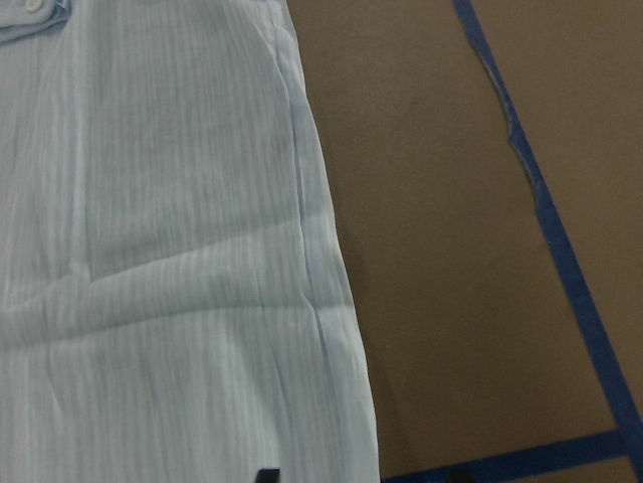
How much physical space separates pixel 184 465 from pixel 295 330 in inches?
2.86

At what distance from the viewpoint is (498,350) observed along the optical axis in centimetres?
19.9

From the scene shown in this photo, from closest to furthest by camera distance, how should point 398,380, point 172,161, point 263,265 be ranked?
point 398,380, point 263,265, point 172,161

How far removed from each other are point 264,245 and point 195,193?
4.8cm

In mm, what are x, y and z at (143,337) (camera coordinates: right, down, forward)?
(-84, 45, 216)

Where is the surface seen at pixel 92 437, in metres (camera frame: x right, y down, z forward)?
(-0.101, 0.087, 0.204)

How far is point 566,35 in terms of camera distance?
0.248 m

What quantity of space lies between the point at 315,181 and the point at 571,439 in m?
0.157

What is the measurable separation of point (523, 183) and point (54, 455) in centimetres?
24.7

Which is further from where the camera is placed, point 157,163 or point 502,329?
point 157,163

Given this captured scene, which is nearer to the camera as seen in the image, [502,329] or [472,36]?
[502,329]

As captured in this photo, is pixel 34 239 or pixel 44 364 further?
pixel 34 239

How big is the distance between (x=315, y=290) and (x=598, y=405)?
0.412 feet

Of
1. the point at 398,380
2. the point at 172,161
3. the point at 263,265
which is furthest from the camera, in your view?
the point at 172,161

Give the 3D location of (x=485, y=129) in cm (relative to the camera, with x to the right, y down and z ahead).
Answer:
(8.2, -5.6, 23.5)

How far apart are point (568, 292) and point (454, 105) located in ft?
0.353

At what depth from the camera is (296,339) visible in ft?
0.680

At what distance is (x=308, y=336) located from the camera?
0.678 feet

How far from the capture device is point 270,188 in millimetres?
235

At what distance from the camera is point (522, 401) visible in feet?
0.628

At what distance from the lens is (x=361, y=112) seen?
0.246 meters

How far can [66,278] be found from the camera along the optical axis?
0.230 m

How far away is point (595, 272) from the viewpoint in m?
0.205
